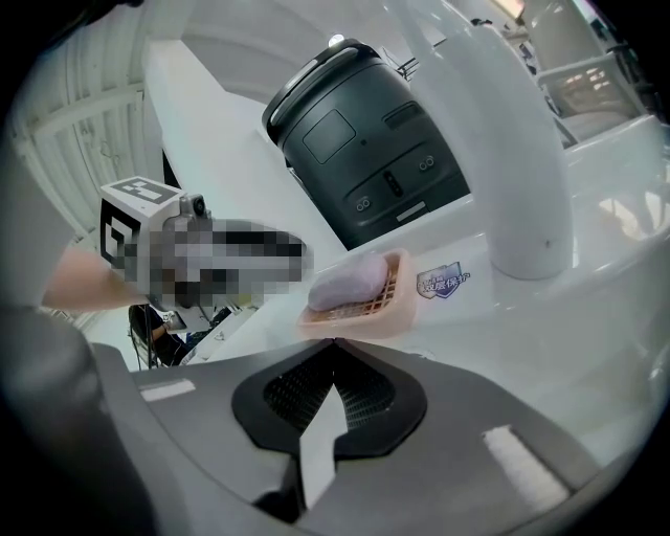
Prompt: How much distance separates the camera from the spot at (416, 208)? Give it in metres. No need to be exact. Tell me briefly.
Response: From the lens, the spot at (416, 208) is about 0.45 metres away.

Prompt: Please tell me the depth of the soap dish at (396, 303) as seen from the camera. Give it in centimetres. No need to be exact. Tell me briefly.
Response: The soap dish at (396, 303) is at a depth of 11 centimetres.

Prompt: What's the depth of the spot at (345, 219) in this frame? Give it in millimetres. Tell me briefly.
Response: The depth of the spot at (345, 219) is 554 millimetres.

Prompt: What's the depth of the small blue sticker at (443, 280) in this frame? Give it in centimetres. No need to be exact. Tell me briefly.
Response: The range from the camera to the small blue sticker at (443, 280) is 10 centimetres.

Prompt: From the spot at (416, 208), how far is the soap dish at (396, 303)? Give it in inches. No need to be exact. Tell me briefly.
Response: The distance separating the spot at (416, 208) and the soap dish at (396, 303) is roughly 18 inches.

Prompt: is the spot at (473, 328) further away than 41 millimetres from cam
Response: Yep

